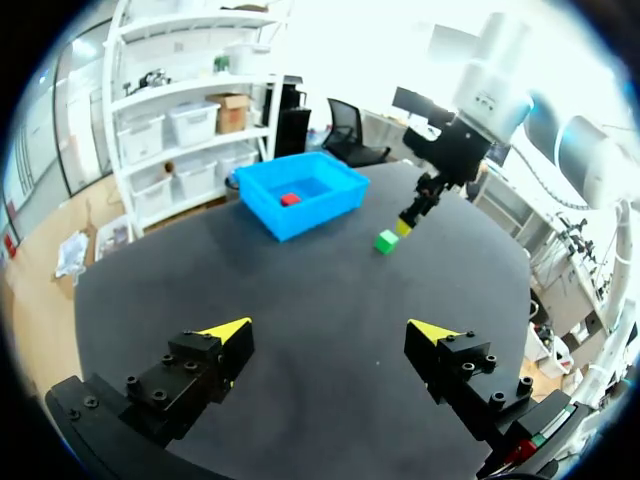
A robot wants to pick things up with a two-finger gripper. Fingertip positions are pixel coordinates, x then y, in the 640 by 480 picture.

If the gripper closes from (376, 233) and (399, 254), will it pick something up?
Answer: Yes

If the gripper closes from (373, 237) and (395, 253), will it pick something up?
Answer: Yes

